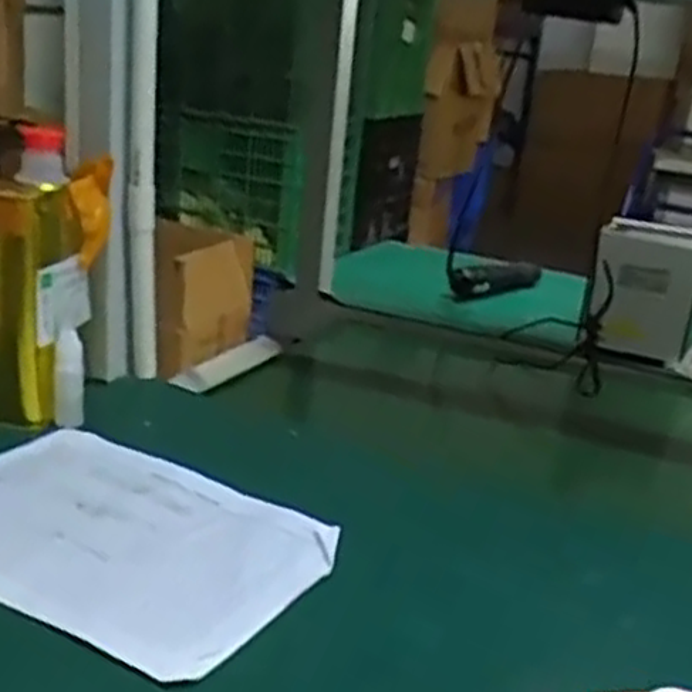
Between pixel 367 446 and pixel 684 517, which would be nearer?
pixel 684 517

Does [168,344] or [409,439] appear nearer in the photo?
[409,439]

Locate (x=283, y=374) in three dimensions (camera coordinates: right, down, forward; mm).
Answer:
(-69, 31, 1071)

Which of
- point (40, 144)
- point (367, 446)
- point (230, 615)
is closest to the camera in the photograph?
point (230, 615)

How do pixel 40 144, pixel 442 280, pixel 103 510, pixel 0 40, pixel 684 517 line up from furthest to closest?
pixel 0 40
pixel 442 280
pixel 684 517
pixel 40 144
pixel 103 510

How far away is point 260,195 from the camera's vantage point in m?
2.62

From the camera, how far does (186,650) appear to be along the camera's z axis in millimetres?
562

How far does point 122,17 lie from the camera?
2.622ft

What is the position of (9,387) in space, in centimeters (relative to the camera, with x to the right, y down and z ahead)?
(-28.4, 3.5, 81.6)

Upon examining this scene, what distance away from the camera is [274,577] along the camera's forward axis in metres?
0.64

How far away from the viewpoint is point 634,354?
3.805ft

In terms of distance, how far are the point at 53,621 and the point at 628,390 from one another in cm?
72.0

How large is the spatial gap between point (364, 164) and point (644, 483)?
6.802ft

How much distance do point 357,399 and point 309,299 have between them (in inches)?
11.01

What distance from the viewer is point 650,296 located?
3.702 feet

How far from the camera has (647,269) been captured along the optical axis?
44.08 inches

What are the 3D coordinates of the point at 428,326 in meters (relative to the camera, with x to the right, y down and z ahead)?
(0.102, -0.024, 1.218)

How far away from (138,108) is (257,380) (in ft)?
1.05

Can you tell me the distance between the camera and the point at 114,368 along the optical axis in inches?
36.16

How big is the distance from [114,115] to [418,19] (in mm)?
2152

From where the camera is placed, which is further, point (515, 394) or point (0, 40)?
point (0, 40)

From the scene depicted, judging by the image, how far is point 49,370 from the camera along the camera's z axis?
2.671ft

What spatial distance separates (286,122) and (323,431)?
65.31 inches
